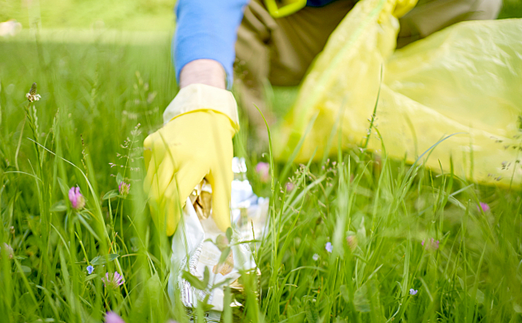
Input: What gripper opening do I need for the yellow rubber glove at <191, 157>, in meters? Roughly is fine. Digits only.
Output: 0.12
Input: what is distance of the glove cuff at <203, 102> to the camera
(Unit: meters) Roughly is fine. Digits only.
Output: 0.54
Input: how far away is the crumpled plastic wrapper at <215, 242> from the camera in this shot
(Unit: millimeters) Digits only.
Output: 437
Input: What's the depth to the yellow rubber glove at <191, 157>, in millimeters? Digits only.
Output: 475
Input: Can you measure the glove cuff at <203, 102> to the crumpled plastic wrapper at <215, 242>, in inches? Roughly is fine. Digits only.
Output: 8
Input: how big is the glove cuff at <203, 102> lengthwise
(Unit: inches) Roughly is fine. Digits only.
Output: 4
